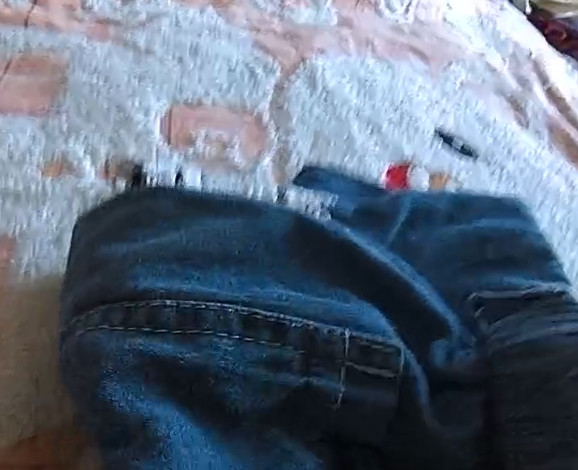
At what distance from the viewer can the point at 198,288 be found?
0.11m

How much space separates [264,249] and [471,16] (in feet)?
1.89

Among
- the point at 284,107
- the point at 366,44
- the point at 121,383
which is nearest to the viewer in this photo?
the point at 121,383

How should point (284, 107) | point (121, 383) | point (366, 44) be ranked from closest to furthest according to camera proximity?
point (121, 383), point (284, 107), point (366, 44)

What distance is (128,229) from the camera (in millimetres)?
123

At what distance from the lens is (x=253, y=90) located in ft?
0.89

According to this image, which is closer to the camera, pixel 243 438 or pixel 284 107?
pixel 243 438

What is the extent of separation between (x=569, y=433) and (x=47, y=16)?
29.7cm

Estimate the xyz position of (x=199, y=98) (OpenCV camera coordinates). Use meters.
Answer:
(-0.040, -0.064, 0.250)

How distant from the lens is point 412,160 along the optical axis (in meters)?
0.28

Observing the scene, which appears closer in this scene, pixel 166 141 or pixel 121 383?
pixel 121 383

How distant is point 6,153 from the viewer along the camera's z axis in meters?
0.19

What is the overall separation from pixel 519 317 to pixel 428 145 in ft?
0.62

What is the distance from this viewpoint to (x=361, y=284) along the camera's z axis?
0.13 m

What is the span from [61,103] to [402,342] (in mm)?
174

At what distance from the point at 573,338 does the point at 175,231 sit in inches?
3.72

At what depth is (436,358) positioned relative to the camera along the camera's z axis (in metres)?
0.12

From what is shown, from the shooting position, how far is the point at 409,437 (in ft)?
0.35

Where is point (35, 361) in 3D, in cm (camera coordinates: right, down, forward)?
(-6.8, 3.2, 13.3)

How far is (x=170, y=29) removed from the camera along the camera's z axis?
29.2 cm

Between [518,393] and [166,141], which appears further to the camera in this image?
[166,141]

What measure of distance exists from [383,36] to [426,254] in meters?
0.28

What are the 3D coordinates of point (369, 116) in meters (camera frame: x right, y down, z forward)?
(0.044, -0.066, 0.297)
